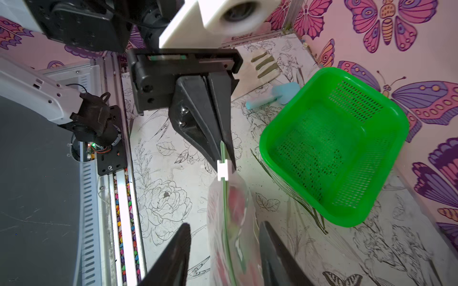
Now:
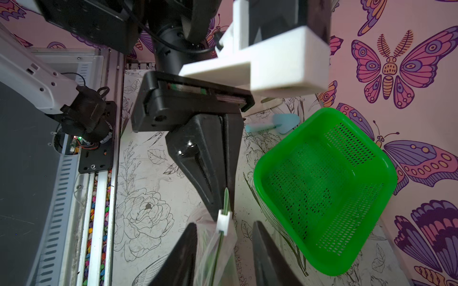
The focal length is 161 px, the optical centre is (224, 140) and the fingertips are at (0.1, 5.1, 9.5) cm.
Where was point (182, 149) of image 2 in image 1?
[180, 118]
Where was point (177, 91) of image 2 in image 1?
[156, 61]
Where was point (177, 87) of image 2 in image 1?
[156, 58]
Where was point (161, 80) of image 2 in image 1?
[140, 54]
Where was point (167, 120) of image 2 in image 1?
[155, 89]
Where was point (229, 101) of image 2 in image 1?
[212, 62]
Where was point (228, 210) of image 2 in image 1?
[227, 158]
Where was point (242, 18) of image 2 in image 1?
out of view
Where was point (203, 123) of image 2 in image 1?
[186, 84]
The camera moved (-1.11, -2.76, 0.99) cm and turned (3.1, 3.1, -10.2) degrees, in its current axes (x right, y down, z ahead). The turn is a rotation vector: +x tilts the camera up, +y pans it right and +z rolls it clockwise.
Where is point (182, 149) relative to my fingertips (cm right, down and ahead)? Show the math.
Match in image 1: (180, 118)
Lens distortion: small
Corrected for the turn = (180, 118) rotated by (-3.1, -3.1, 10.2) degrees = (175, 118)
Disparity in y = 118 - 149 = -31 px
Pixels from centre = 118 - 140 = -22 px
Depth = (focal length · move down - pixels from centre · move ahead) / disparity = (161 · (-2.76) - (-22) · 0.99) / (-31) = (-444.36 - (-21.78)) / (-31) = -422.58 / (-31) = 13.6 cm
Right of the camera = (x - centre x) · depth / focal length = (182 - 224) · 13.6 / 161 = -3.5 cm
Down from the camera = (y - centre y) · depth / focal length = (149 - 140) · 13.6 / 161 = 0.8 cm
Offset = (right, down, depth) - fingertips = (-3.5, 0.8, 13.6) - (0.1, 5.1, 9.5) = (-3.6, -4.3, 4.1) cm
Between the fingers? no
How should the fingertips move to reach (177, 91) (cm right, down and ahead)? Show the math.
Match in image 1: (156, 61)
Lens distortion: small
Corrected for the turn = (156, 61) rotated by (-3.1, -3.1, 10.2) degrees = (162, 59)
Disparity in y = 59 - 91 = -32 px
Pixels from centre = 59 - 140 = -81 px
Depth = (focal length · move down - pixels from centre · move ahead) / disparity = (161 · (-2.76) - (-81) · 0.99) / (-32) = (-444.36 - (-80.19)) / (-32) = -364.17 / (-32) = 11.4 cm
Right of the camera ≈ -3.4 cm
Down from the camera ≈ -3.2 cm
Offset = (right, down, depth) - fingertips = (-3.4, -3.2, 11.4) - (0.1, 5.1, 9.5) = (-3.5, -8.3, 1.9) cm
Between the fingers? no
